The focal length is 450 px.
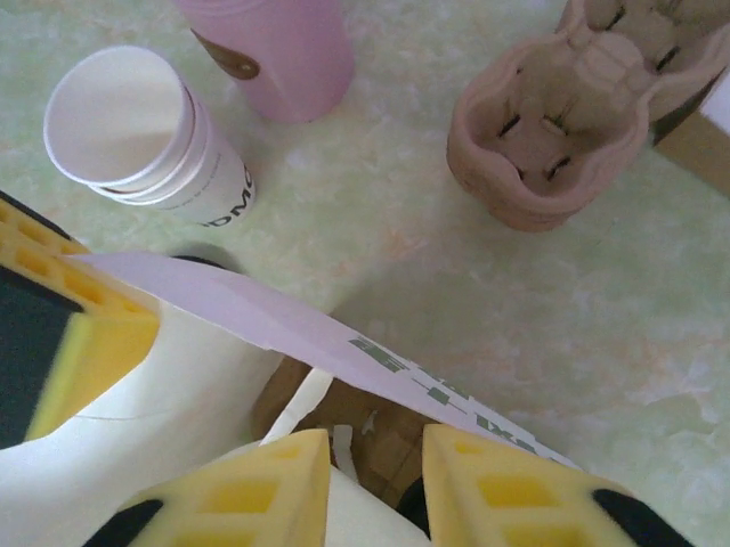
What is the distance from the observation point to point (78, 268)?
0.12m

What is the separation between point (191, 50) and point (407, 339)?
0.34m

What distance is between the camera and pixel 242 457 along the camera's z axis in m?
0.08

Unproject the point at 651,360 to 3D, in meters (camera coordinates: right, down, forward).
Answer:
(0.210, 0.064, 0.325)

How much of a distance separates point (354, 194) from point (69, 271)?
0.923ft

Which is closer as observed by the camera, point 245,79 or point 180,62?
point 245,79

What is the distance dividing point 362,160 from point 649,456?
1.035 feet

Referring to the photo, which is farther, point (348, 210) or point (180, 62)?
point (180, 62)

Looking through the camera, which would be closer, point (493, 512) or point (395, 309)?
point (493, 512)

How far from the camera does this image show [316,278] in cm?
37.0

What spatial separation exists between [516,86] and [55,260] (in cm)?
28.3

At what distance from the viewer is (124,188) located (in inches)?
9.99

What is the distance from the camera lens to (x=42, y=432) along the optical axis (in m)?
0.10

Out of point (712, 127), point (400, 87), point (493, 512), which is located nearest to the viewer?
point (493, 512)

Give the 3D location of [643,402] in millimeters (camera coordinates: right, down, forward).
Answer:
(202, 94, 322)

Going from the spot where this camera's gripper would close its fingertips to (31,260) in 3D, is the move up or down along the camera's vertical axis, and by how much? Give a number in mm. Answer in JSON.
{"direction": "up", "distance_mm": 40}

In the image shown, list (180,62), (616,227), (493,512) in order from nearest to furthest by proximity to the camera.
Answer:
(493,512), (616,227), (180,62)

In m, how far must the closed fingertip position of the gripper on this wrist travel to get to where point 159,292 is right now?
0.06

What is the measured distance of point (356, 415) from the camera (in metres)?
0.34

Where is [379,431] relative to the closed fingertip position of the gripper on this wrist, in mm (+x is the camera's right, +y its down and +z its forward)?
(6, 78, 230)

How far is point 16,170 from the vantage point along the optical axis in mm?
428

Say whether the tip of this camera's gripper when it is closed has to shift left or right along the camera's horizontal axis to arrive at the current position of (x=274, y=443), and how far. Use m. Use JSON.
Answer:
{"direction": "left", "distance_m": 0.019}

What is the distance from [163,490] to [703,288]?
384 mm

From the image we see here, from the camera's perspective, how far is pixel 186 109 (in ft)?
0.83

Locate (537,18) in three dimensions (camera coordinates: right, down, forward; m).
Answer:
(0.146, -0.221, 0.379)

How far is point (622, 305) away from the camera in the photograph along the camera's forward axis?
1.095 ft

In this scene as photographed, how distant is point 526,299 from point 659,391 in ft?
0.38
